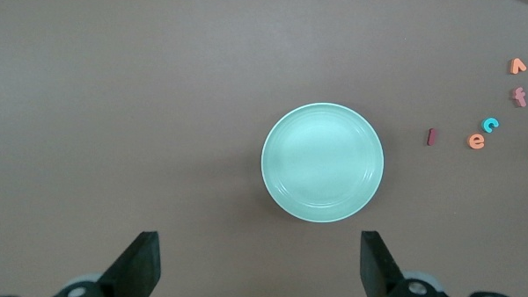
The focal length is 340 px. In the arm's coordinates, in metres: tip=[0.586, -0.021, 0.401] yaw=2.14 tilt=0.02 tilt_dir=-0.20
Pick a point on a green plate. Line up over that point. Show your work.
Green plate: at (321, 162)
Where the gripper would land: (279, 124)
Offset right in the image ~ 0.068 m
Offset up in the image ~ -0.067 m
Image right, in the arm's axes = (cos(yaw), sin(yaw)) = (cos(2.14), sin(2.14)) = (-0.539, 0.842)
Image up, in the arm's axes = (-sin(yaw), cos(yaw)) = (-0.842, -0.539)
Move = offset right * image right + offset up * image up = 0.068 * (-0.539, 0.842) + (-0.067) * (-0.842, -0.539) = (0.020, 0.093) m
New position = tip + move = (0.586, -0.021) + (0.020, 0.093) = (0.606, 0.072) m
Length of the move = sqrt(0.020**2 + 0.093**2) = 0.095 m
Lined up before the move (within 0.02 m)? 0.095 >= 0.02, so no
